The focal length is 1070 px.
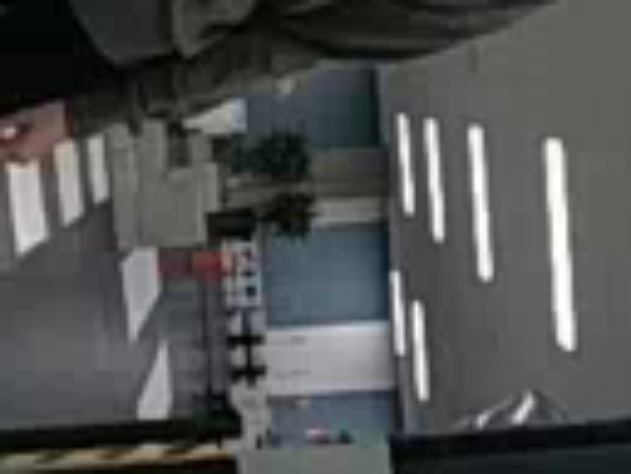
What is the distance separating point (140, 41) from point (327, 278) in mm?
10855

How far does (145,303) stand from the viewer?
7589 millimetres

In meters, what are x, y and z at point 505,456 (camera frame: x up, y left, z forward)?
(-0.329, -0.274, 1.700)

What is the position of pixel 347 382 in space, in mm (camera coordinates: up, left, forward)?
(-1557, -288, 11832)

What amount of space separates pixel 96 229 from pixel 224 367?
20.093 ft

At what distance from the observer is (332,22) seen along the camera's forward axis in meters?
1.10

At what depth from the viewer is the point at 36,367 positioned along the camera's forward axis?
13.766 ft

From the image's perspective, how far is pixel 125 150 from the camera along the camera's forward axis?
6.90m

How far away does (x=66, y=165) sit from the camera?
5.14m

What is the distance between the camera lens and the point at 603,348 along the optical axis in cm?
595.9

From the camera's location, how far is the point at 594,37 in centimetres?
566.2

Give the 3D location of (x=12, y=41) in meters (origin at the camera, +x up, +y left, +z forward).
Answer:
(0.196, 0.303, 1.036)

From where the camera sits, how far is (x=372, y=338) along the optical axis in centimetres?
1189.2

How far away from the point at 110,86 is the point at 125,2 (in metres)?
0.13

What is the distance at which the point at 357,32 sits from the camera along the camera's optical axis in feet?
3.63
